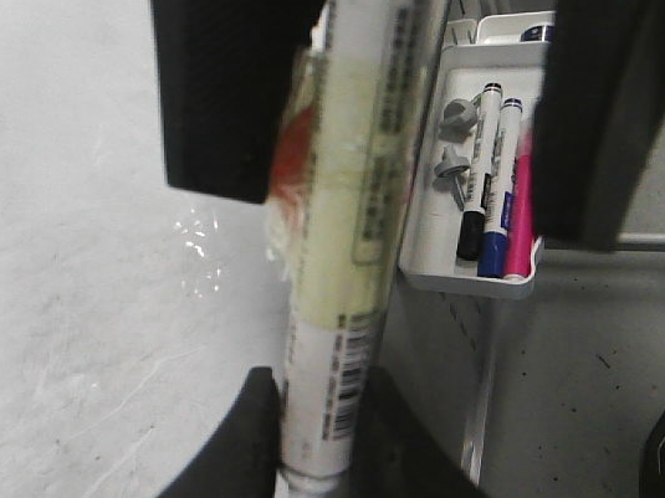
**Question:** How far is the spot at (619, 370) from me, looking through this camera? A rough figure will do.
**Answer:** Looks like 104 cm.

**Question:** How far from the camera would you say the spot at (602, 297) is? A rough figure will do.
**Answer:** About 111 cm.

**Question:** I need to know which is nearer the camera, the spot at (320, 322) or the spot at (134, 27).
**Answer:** The spot at (320, 322) is closest.

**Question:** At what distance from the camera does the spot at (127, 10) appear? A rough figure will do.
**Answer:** Roughly 24 cm from the viewpoint.

